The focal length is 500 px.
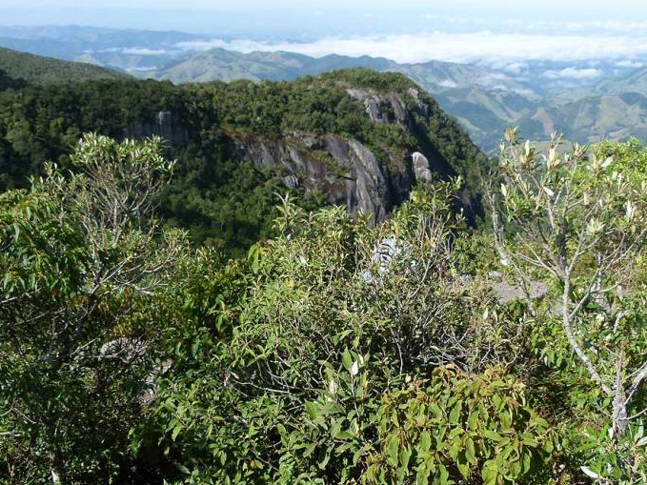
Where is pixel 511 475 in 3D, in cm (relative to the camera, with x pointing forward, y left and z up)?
(325, -126, -157)

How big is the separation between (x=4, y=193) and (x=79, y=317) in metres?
1.43

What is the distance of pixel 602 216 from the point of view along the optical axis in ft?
13.2

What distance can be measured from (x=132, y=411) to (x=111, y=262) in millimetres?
1755

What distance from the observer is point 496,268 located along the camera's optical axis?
6538 mm

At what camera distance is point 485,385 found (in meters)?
3.75

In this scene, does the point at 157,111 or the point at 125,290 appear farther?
the point at 157,111

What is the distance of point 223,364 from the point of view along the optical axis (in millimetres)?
5210

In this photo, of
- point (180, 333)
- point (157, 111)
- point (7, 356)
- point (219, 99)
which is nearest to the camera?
point (7, 356)

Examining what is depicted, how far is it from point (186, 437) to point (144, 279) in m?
3.02

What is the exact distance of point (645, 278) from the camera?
8.08 m

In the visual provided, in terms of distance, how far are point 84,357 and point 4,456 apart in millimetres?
1270

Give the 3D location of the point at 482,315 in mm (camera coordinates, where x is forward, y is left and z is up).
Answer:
(4701, -1525, -703)

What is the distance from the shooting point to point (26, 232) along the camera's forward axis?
397 cm

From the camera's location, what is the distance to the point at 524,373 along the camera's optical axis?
5241 millimetres

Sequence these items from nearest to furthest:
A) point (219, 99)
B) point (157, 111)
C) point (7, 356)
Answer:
point (7, 356)
point (157, 111)
point (219, 99)

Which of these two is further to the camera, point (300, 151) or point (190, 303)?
point (300, 151)

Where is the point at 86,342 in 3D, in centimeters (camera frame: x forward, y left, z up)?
(575, 264, -112)

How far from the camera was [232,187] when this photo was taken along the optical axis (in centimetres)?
6302

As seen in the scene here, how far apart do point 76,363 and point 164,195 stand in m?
46.6

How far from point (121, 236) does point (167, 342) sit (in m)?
2.51

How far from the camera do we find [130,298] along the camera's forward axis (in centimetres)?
594
